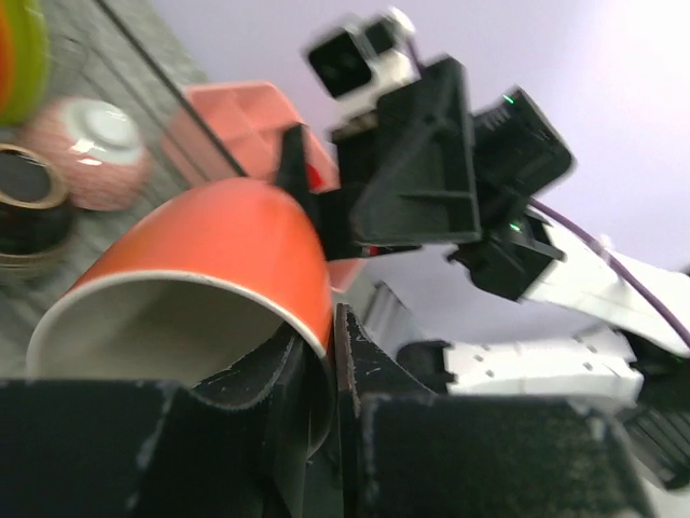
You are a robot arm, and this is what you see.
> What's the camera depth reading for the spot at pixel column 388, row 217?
18.8 centimeters
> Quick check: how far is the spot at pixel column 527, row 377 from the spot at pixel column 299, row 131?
35.0 centimeters
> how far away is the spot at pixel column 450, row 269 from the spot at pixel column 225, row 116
46.0 centimeters
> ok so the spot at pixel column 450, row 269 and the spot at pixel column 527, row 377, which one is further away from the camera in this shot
the spot at pixel column 450, row 269
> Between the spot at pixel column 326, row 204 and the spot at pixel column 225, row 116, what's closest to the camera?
the spot at pixel column 326, row 204
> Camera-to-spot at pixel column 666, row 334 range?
38.4 centimeters
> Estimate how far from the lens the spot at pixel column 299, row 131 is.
29.8 centimeters
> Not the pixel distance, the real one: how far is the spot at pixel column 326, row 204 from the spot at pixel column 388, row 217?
10.8 centimeters
